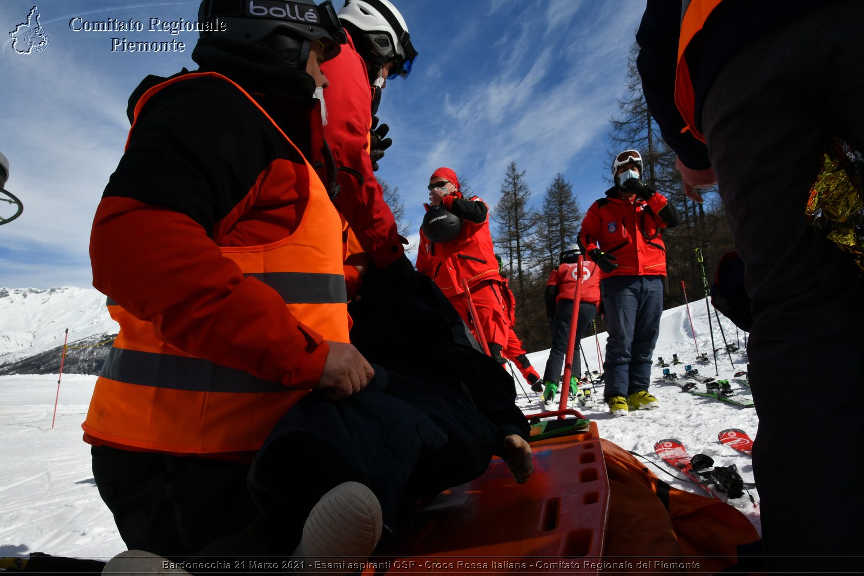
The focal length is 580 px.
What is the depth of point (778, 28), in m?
1.313
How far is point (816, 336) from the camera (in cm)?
130.8
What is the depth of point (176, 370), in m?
1.504
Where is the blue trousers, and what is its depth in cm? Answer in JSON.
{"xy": [630, 332], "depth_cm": 442.5}
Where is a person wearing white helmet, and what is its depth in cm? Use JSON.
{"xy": [630, 279], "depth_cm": 455.6}
